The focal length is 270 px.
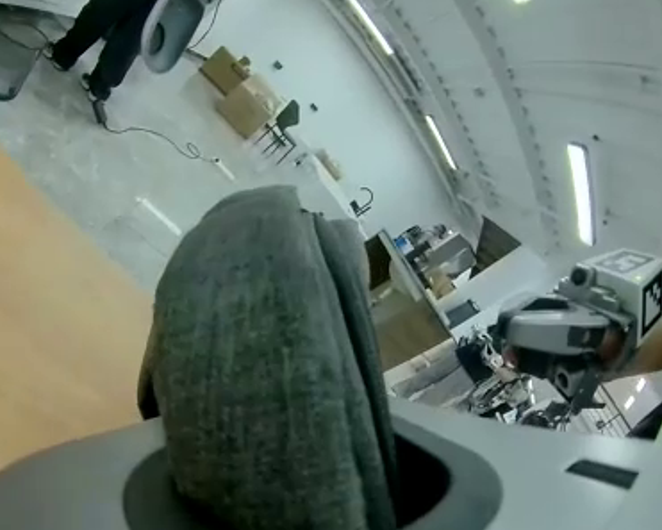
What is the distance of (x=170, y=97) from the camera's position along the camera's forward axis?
181.8cm

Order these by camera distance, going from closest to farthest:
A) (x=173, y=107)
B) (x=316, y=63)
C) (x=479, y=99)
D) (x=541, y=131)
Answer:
1. (x=173, y=107)
2. (x=541, y=131)
3. (x=479, y=99)
4. (x=316, y=63)

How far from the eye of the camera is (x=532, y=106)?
231.5 centimetres

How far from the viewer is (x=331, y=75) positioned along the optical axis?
15.127ft

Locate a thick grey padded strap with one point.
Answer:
(266,372)

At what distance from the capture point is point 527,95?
2.278m

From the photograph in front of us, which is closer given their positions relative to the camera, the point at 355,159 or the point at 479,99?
the point at 479,99

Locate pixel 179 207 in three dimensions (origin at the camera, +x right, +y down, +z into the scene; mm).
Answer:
(-753, -290, 1206)

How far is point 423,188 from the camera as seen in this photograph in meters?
5.724

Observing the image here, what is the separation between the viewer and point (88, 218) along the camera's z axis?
70.2 centimetres

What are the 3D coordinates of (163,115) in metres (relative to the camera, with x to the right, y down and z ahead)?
(-1.172, -1.080, 1.556)

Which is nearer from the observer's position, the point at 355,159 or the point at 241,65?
the point at 241,65

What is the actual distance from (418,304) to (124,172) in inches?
60.84

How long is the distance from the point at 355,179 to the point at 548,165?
361.7cm

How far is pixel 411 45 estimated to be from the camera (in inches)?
132.93

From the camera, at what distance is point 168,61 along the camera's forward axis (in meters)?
0.954

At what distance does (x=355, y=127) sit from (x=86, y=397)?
5.788 m

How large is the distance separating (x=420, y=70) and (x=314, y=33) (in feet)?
7.243
